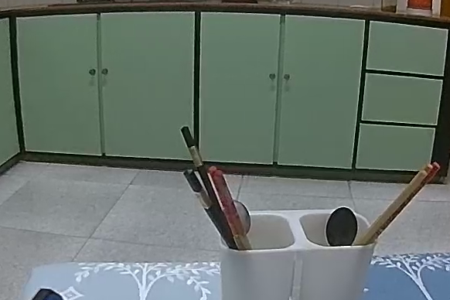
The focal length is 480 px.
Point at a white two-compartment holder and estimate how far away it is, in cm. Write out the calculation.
Pixel: (259, 275)
Endpoints: (221, 279), (366, 275)
Size in the image = sqrt((366 - 221)**2 + (279 - 275)**2) = 145 px
Real size ~ 14.0 cm
Distance = focal length * real size / size in the image = 480 * 14.0 / 145 = 46.3 cm
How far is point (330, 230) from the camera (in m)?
0.48
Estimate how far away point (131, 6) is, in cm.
197.6
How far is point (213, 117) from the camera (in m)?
2.13
